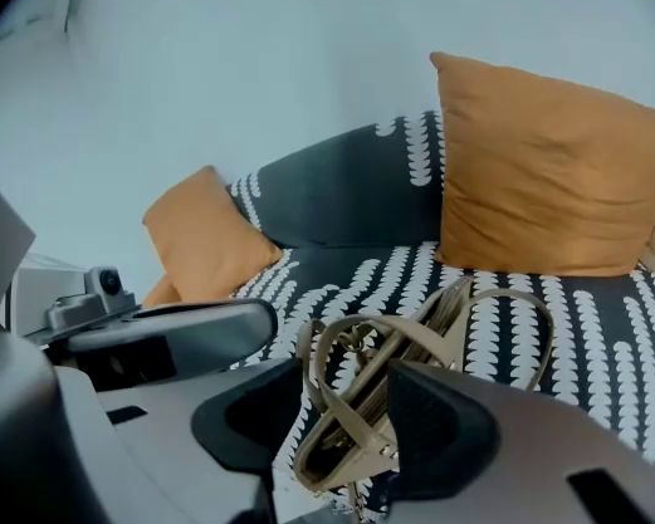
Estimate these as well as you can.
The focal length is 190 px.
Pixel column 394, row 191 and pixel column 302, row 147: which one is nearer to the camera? pixel column 394, row 191
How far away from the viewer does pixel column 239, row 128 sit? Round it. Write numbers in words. fifty-eight centimetres
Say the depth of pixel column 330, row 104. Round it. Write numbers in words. forty-four centimetres
